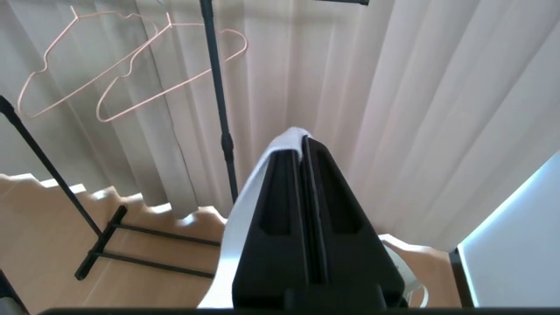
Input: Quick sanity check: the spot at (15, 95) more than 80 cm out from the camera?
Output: Yes
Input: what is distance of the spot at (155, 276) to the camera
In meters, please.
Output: 1.338 m
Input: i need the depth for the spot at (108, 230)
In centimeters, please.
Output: 146.4 cm
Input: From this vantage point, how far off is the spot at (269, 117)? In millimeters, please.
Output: 1049 mm
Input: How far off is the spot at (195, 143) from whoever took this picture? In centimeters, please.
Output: 124.9 cm
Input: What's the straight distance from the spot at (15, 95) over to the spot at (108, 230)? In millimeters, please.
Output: 735 mm
